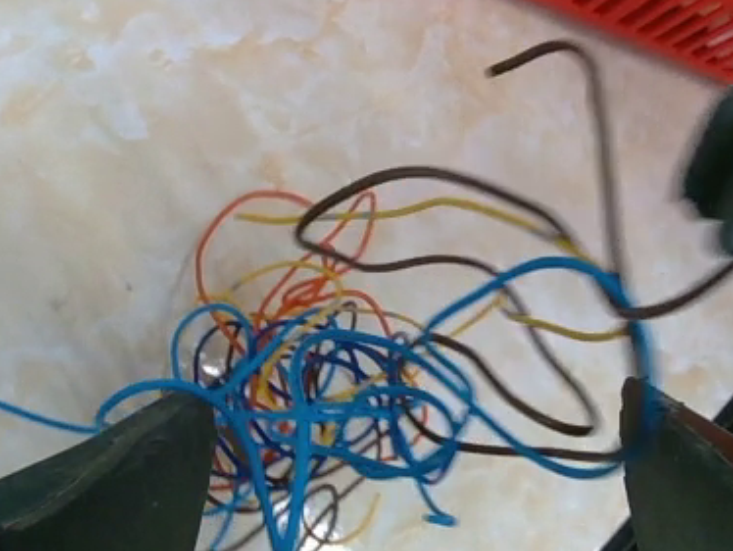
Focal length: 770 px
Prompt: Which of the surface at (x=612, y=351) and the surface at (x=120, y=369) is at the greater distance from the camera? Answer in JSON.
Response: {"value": "surface at (x=612, y=351)"}

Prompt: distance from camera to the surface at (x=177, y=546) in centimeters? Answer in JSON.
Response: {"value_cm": 12.6}

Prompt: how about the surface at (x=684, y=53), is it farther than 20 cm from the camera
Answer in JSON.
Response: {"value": true}

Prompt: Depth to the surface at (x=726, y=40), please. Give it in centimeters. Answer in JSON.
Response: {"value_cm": 42.0}

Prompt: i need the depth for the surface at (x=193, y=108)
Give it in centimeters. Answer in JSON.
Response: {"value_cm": 29.4}

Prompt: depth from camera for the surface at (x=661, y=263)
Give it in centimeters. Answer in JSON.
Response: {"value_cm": 40.0}

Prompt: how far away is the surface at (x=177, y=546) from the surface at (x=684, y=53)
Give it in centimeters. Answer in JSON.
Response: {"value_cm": 41.1}

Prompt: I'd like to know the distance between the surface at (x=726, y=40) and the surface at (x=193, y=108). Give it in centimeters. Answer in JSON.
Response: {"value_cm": 30.2}

